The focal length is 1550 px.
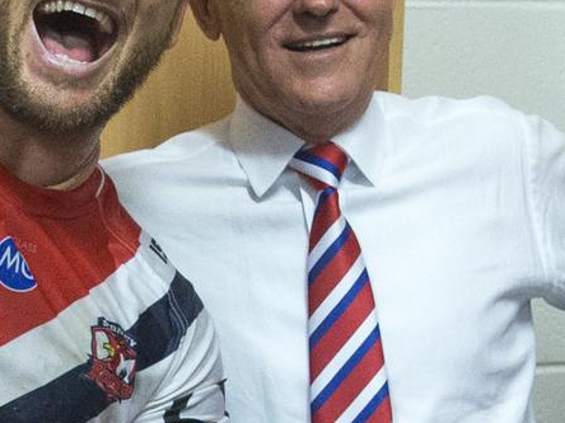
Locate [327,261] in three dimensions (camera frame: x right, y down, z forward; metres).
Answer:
(0.05, 0.06, 1.84)

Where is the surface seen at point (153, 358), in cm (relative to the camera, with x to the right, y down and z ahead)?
(-14, 16, 165)

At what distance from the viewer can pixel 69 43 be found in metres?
1.66

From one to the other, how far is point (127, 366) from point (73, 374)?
7 centimetres

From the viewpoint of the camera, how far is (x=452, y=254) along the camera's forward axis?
189 centimetres

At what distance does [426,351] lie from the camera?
6.08 ft

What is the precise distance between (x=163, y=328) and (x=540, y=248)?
1.75 feet

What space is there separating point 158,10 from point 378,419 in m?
0.54

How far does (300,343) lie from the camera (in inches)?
72.5

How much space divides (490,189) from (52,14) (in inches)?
23.7

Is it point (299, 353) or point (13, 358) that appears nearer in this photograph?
point (13, 358)

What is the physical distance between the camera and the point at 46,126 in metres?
1.57

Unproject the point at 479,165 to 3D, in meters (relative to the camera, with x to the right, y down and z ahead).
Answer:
(0.24, -0.06, 1.94)

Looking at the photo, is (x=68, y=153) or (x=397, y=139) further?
(x=397, y=139)

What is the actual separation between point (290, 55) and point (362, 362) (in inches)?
14.7

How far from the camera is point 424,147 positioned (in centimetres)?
193

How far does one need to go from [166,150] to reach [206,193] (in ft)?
0.30

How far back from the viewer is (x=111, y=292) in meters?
1.64

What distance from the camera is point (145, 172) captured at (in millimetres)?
1890

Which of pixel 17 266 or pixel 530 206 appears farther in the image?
pixel 530 206

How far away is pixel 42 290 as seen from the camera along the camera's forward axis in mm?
1589
